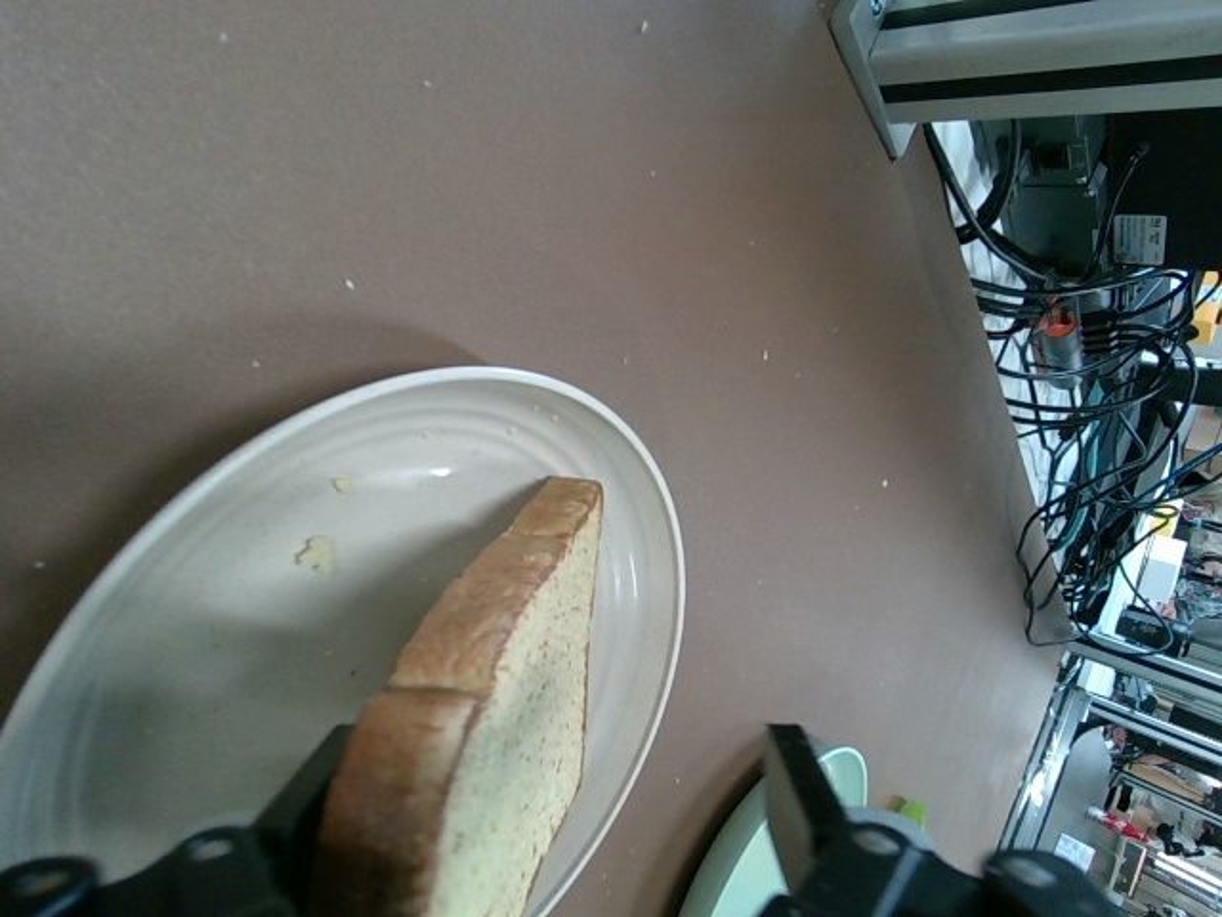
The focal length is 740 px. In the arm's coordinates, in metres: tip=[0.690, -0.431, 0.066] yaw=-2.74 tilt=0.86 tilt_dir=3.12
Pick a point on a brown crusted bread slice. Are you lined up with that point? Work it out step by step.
Brown crusted bread slice: pixel (455, 782)
Where the gripper would land, going straight down: (539, 723)
Error right in the picture ≈ -0.039 m
Error up in the picture ≈ 0.032 m, after correcting for the viewing angle (in raw pixels, the point is below the landing spot)
Picture right, in the arm's axes = (cos(yaw), sin(yaw)) = (cos(-2.74), sin(-2.74)) = (-0.920, -0.391)
Picture up, in the arm's axes = (-sin(yaw), cos(yaw)) = (0.391, -0.920)
Move = error right × picture right + error up × picture up = -0.039 × (-0.920, -0.391) + 0.032 × (0.391, -0.920) = (0.048, -0.014) m
Target = tip + move = (0.690, -0.431) + (0.048, -0.014) = (0.738, -0.445) m
Length of the move = √(0.048² + (-0.014)²) = 0.050 m
Lined up (within 0.02 m)? 0.050 ≥ 0.02, so no
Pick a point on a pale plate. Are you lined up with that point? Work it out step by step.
Pale plate: pixel (239, 631)
Where the gripper would land, going straight down: (539, 723)
Error right in the picture ≈ -0.042 m
Error up in the picture ≈ 0.023 m
Picture right, in the arm's axes = (cos(yaw), sin(yaw)) = (cos(-2.74), sin(-2.74)) = (-0.920, -0.391)
Picture up, in the arm's axes = (-sin(yaw), cos(yaw)) = (0.391, -0.920)
Move = error right × picture right + error up × picture up = -0.042 × (-0.920, -0.391) + 0.023 × (0.391, -0.920) = (0.048, -0.005) m
Target = tip + move = (0.690, -0.431) + (0.048, -0.005) = (0.738, -0.436) m
Length of the move = √(0.048² + (-0.005)²) = 0.048 m
Lined up (within 0.02 m)? 0.048 ≥ 0.02, so no
